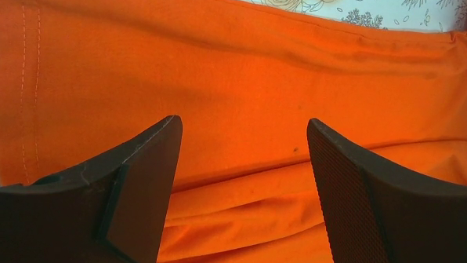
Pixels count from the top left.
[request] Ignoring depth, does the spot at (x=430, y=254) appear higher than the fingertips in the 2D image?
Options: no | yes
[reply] no
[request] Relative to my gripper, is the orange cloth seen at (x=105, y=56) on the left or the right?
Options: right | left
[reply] left
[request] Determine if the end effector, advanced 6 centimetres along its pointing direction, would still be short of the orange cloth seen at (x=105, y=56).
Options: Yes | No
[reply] No
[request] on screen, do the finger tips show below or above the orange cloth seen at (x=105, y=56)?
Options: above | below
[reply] below
